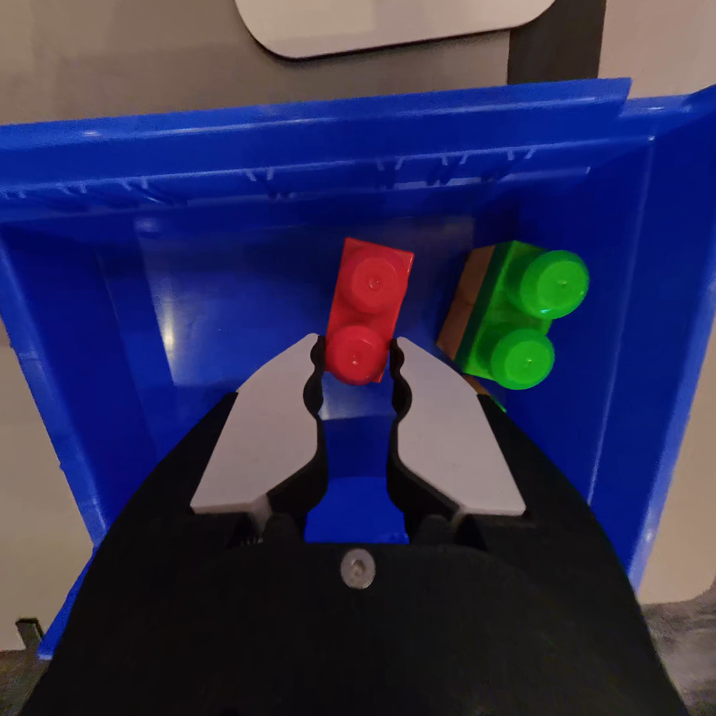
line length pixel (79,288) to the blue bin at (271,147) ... 16.2 cm
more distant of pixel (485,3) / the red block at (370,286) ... Pixel (485,3)
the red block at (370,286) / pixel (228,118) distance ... 6.7 cm
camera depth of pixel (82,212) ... 13.6 cm
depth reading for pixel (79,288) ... 17.7 cm
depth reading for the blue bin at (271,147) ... 9.5 cm
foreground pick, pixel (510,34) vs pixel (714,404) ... Pixel (510,34)
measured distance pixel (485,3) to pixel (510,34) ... 1.9 cm
